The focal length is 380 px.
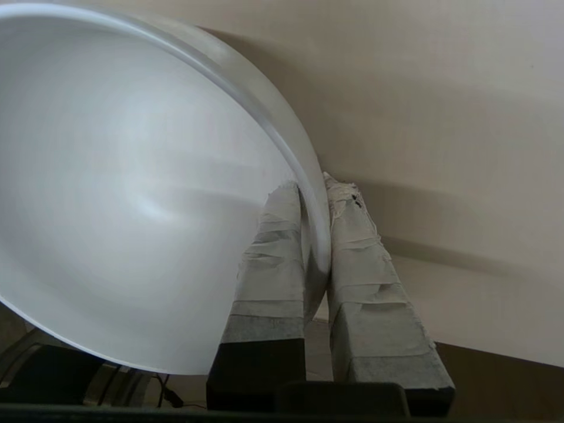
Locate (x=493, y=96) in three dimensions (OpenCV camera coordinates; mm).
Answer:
(72, -39, 129)

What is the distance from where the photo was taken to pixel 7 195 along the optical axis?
0.536ft

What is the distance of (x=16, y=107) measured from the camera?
5.86 inches

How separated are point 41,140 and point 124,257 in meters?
0.064

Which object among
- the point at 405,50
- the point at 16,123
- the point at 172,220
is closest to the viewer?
the point at 405,50

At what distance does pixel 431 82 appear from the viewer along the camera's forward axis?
0.421ft

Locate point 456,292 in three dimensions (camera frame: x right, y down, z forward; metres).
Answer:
(0.083, 0.039, 0.181)

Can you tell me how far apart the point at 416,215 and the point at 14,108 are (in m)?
0.168

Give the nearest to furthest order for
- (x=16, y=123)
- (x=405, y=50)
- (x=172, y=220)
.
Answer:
(x=405, y=50) → (x=16, y=123) → (x=172, y=220)

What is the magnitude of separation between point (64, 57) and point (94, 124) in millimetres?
33

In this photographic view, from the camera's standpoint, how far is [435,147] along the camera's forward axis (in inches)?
5.56

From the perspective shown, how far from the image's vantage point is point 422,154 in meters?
0.143

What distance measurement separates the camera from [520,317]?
7.32 inches

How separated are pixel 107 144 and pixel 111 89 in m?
0.028

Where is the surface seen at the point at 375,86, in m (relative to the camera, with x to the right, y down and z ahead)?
(0.032, -0.043, 0.131)

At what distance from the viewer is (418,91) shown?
0.130m

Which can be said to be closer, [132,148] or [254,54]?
[254,54]

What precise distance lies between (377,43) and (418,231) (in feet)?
0.260

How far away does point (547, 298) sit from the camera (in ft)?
0.583

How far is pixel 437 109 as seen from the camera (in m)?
0.133

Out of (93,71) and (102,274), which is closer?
(93,71)

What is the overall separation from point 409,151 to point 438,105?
19 mm

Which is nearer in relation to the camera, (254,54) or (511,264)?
(254,54)
